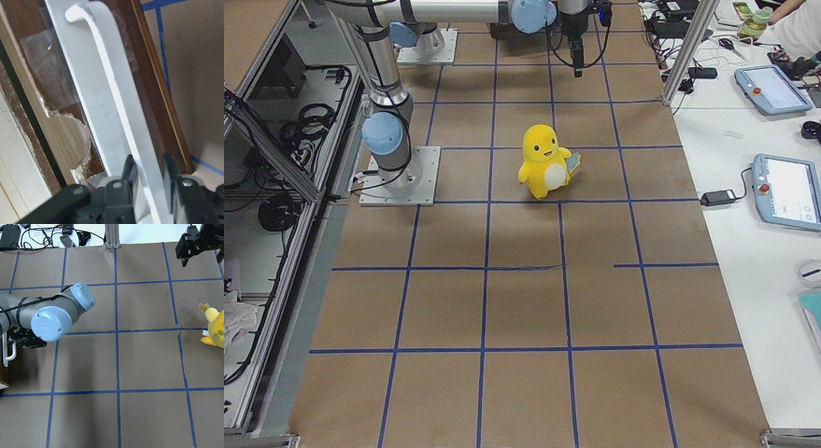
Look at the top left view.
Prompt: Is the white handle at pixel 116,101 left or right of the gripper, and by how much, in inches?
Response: Left: 0.8 in

